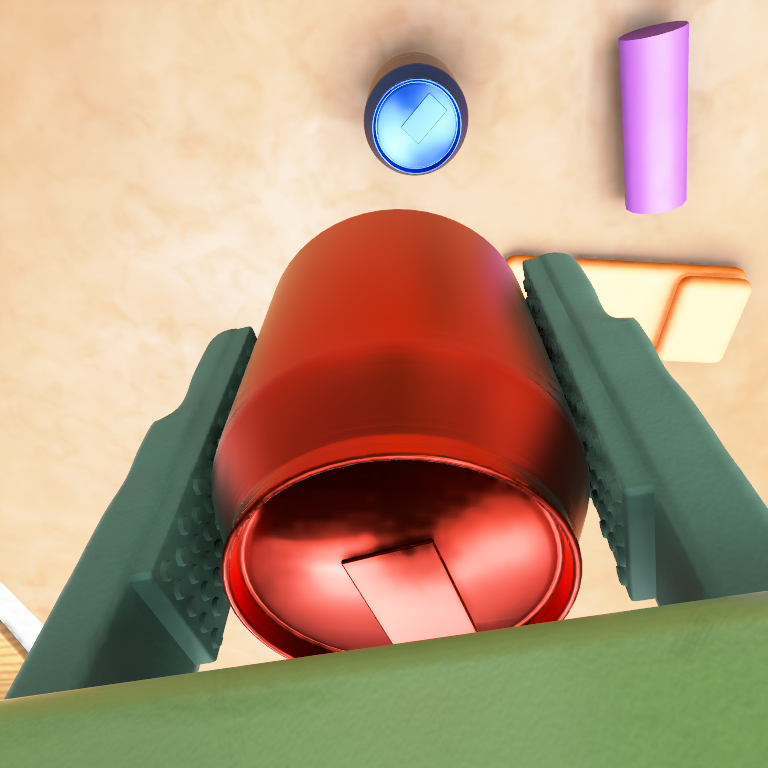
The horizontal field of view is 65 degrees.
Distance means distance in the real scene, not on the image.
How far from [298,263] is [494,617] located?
7.8 centimetres

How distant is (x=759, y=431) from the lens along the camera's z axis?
0.570m

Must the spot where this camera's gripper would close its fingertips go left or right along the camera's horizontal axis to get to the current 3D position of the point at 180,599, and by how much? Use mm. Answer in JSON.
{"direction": "left", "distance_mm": 32}

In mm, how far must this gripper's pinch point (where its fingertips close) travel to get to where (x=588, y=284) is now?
49

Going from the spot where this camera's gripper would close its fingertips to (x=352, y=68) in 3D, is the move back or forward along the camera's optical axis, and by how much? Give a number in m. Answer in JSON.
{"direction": "forward", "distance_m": 0.255}

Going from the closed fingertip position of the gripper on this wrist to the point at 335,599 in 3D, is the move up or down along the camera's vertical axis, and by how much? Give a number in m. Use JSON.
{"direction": "down", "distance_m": 0.049}

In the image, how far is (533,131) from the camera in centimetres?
42.1

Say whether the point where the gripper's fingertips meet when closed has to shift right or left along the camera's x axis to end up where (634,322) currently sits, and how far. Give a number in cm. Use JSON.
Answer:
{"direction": "right", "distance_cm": 3.8}

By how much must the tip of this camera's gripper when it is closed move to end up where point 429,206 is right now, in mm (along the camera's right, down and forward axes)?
(32, -118, 307)

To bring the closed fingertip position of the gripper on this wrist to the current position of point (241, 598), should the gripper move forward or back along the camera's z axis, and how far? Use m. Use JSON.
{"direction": "back", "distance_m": 0.055}

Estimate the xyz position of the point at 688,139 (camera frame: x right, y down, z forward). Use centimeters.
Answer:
(21.5, -17.2, 42.3)

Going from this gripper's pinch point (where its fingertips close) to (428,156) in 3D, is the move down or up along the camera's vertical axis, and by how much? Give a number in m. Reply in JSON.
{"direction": "up", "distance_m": 0.118}

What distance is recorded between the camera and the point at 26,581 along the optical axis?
714 mm

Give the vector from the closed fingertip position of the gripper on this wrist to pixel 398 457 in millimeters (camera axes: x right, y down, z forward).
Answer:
(-1, 25, -74)

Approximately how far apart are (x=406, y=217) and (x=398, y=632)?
0.080 meters

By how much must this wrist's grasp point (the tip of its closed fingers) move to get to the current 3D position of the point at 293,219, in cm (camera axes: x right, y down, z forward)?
(-7.2, -11.0, 31.4)

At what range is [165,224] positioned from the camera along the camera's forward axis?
1.520 ft

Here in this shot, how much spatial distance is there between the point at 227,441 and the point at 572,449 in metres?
0.051

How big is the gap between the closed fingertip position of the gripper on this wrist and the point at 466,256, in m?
0.035

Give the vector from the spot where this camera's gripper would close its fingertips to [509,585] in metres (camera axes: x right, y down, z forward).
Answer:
(0.016, 0.046, -0.056)
